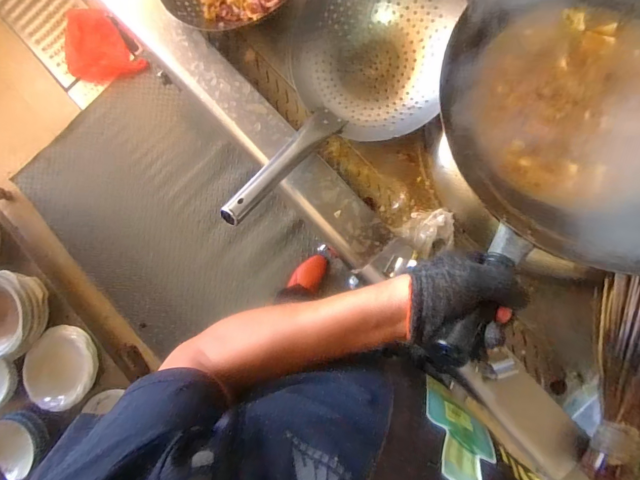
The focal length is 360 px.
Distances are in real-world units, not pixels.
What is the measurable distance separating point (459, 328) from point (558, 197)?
0.27m

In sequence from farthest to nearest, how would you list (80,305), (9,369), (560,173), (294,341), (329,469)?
(80,305), (9,369), (560,173), (294,341), (329,469)

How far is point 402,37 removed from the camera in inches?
23.50

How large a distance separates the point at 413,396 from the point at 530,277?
0.37 m

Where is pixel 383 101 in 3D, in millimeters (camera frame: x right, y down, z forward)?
(102, -228, 610)

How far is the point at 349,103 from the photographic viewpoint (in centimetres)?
61.2

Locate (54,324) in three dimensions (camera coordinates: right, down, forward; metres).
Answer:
(-0.875, 0.279, 1.123)

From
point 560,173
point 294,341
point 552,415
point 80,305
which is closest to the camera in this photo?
point 294,341

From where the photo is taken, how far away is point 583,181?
1.574 ft

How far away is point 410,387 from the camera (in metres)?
0.35

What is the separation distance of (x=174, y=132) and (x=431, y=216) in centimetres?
120.0

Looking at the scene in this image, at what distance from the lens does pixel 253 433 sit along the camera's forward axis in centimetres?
24.0

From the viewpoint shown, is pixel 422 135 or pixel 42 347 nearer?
pixel 422 135

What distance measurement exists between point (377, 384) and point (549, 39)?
1.559 feet

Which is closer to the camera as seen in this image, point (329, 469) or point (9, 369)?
point (329, 469)

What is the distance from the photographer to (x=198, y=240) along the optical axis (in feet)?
4.56

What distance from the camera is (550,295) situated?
2.010ft

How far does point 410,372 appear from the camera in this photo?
0.38 metres

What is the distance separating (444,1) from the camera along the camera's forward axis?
1.805 feet

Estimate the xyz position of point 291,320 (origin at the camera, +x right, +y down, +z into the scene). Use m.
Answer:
(-0.029, 0.078, 0.351)

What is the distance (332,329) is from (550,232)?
272mm

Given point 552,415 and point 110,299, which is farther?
point 110,299

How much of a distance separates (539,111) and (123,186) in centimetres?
142.3
